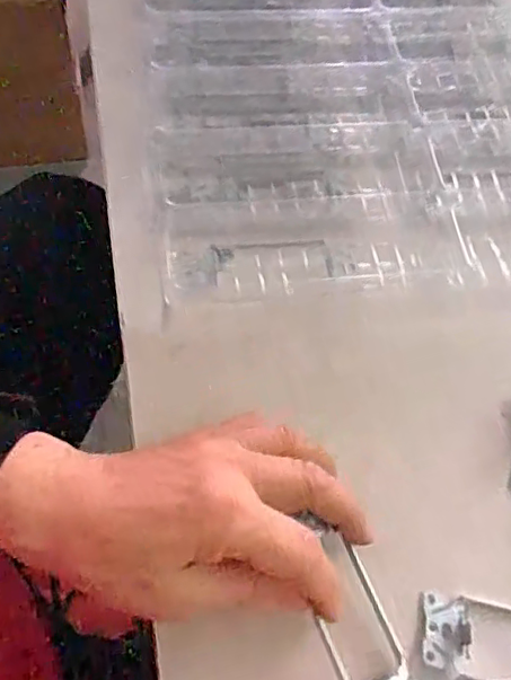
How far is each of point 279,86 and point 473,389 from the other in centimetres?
22.9

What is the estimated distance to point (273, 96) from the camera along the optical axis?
0.42 metres

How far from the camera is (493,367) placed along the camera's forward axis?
409 mm

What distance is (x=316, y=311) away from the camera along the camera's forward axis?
38.9 cm

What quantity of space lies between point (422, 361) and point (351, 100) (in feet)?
0.61

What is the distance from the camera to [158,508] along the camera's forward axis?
11.60 inches

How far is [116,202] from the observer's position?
42.2cm

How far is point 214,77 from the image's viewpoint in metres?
0.41

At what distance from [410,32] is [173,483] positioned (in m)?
0.37

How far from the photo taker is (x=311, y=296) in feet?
1.27

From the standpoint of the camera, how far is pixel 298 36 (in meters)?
0.45

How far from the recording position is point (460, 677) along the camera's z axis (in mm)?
347

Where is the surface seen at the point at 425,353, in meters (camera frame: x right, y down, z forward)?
(0.100, 0.003, 0.400)

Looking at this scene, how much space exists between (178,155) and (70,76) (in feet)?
0.47

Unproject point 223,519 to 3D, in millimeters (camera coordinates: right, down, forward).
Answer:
(-15, 74, 295)

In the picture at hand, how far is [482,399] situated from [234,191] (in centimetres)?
20.0

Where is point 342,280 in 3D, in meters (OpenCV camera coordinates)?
(0.050, -0.039, 0.383)

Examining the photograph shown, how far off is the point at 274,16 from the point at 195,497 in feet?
1.09
